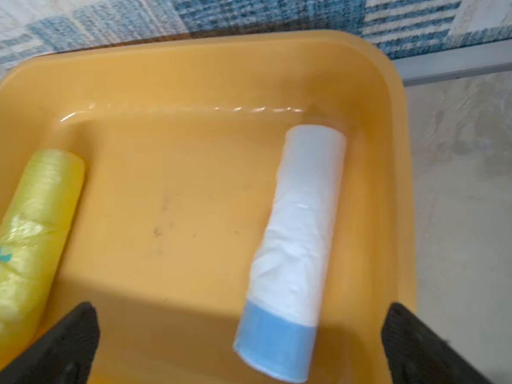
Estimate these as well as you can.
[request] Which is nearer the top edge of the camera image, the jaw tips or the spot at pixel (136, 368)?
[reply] the jaw tips
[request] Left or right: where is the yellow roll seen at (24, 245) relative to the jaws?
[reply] left
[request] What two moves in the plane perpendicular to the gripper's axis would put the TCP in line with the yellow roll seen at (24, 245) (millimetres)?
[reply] left 184, down 81
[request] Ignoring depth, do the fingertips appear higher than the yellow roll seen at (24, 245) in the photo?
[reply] no
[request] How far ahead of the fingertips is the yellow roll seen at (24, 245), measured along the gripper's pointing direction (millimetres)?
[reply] 126
